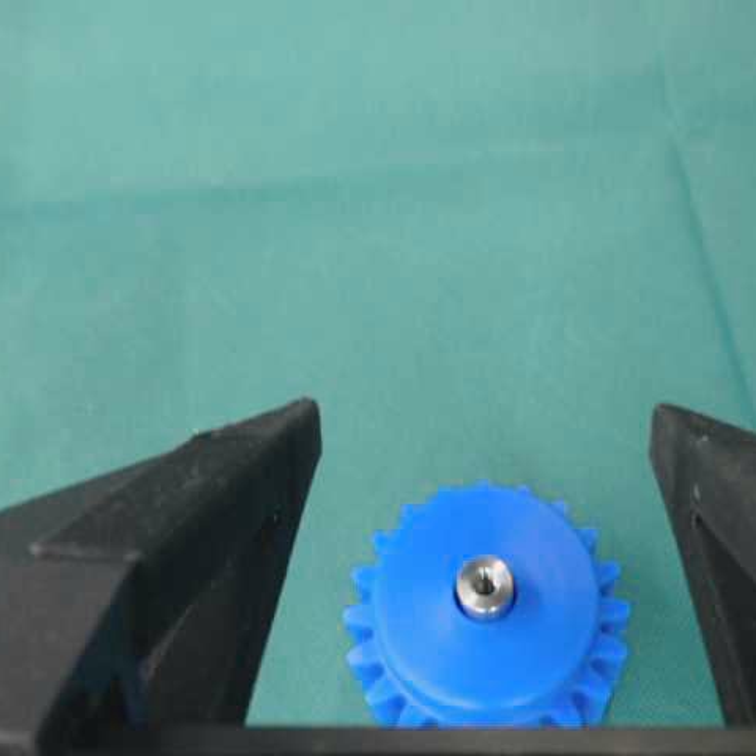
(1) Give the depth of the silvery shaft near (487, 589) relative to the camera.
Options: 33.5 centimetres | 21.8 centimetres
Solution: 21.8 centimetres
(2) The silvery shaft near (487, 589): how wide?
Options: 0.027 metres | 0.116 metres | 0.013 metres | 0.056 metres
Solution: 0.013 metres
